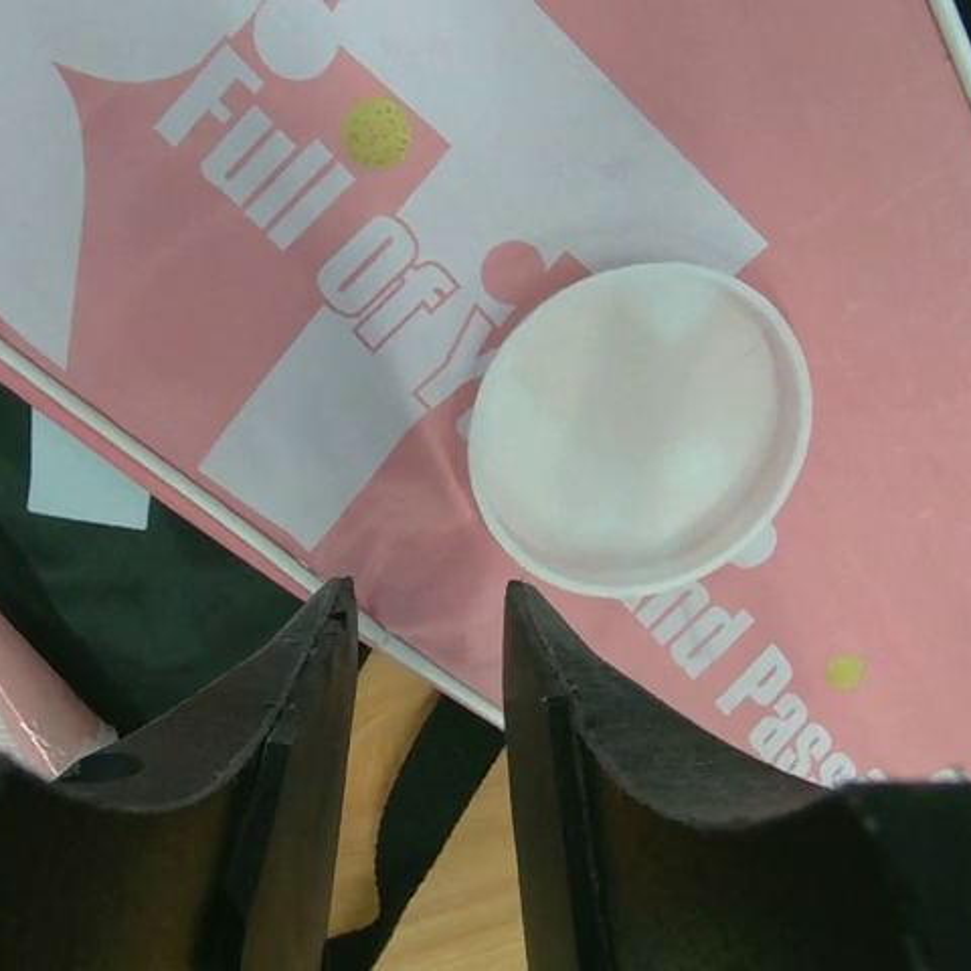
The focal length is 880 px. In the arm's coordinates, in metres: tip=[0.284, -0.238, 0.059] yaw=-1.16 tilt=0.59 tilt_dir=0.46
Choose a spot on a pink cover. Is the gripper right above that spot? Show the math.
Pink cover: at (251, 201)
Going straight down, the gripper lands at: (434, 543)
Gap right in the picture ≈ -0.031 m
Gap up in the picture ≈ 0.064 m
Picture right, in the arm's axes = (cos(yaw), sin(yaw)) = (cos(-1.16), sin(-1.16)) = (0.399, -0.917)
Picture up, in the arm's axes = (-sin(yaw), cos(yaw)) = (0.917, 0.399)
Move = gap right × picture right + gap up × picture up = -0.031 × (0.399, -0.917) + 0.064 × (0.917, 0.399) = (0.046, 0.054) m
New position = tip + move = (0.284, -0.238) + (0.046, 0.054) = (0.330, -0.184) m
Distance to move = √(0.046² + 0.054²) = 0.071 m
Lined up (within 0.02 m)? 0.071 ≥ 0.02, so no
